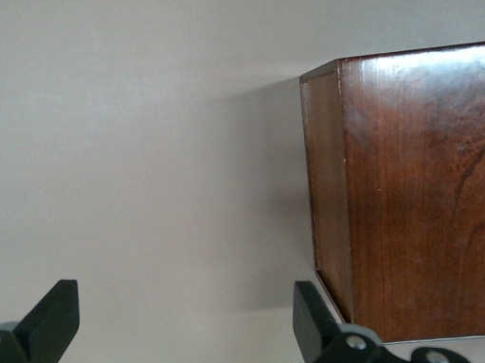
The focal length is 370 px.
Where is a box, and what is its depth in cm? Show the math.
Location: (406, 129)
Opposite edges: (403, 52), (424, 339)
Apparent span = √((424 - 403)² + (339 - 52)²) = 288 px
Actual span ≈ 33.9 cm
Distance = focal length × actual span / apparent span = 370 × 33.9 / 288 = 43.6 cm
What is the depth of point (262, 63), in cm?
61.0
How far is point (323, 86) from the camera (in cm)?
47.1
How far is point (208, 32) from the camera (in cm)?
60.7
